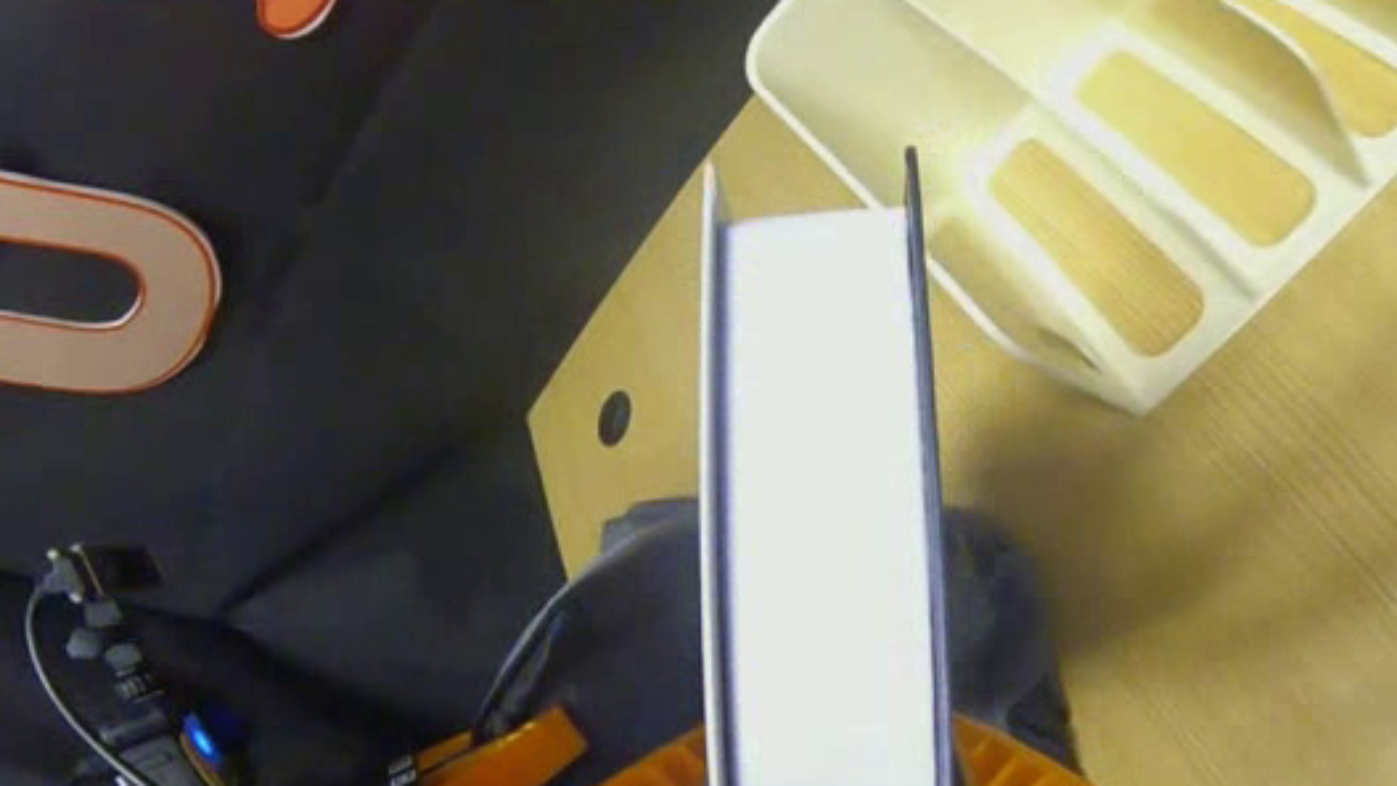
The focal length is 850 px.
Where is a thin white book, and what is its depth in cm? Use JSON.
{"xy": [826, 631], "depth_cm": 10.3}
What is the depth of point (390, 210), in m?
0.62
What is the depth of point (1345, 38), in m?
0.33
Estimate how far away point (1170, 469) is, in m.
0.38
